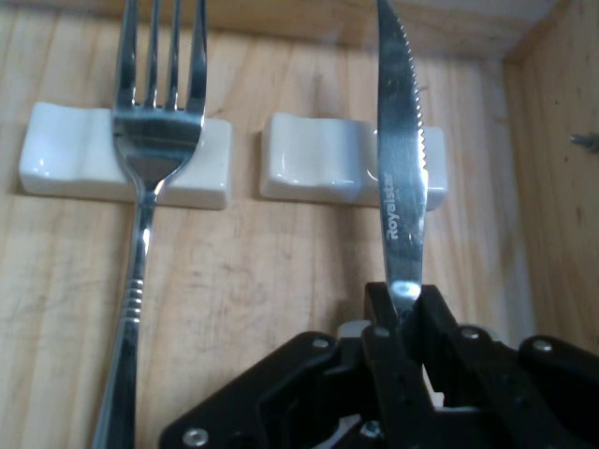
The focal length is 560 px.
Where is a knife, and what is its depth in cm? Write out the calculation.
Location: (398, 141)
Endpoints: (377, 164), (424, 161)
Apparent size = sqrt((424 - 377)**2 + (164 - 161)**2) = 47 px
Real size ~ 1.5 cm
Depth = focal length * real size / apparent size = 560 * 1.5 / 47 = 17.9 cm
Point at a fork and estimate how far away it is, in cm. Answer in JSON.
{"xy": [153, 122], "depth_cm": 20.7}
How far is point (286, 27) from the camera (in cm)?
25.5
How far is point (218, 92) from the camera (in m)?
0.25
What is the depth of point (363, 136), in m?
0.23
